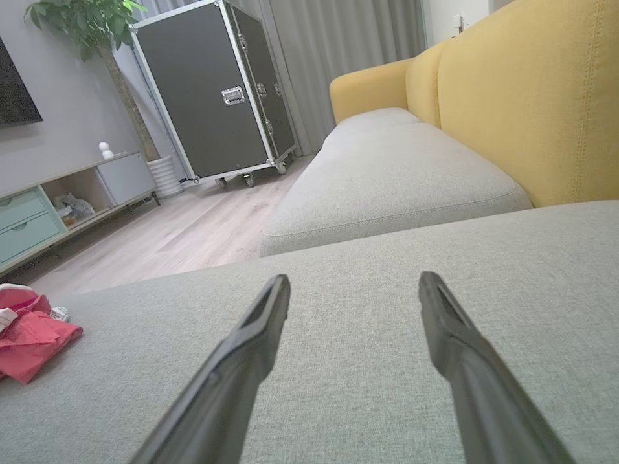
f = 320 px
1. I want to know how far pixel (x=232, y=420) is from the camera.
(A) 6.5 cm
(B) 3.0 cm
(A)
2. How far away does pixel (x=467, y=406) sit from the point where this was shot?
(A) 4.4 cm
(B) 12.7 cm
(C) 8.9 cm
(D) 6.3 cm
(D)
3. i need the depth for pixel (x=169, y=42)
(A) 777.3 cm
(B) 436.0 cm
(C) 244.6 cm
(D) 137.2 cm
(C)
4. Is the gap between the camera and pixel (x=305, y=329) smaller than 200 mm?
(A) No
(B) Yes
(A)
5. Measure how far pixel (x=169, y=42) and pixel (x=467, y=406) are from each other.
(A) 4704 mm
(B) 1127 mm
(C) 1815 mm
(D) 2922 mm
(D)
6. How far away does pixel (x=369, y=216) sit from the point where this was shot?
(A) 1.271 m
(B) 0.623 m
(B)
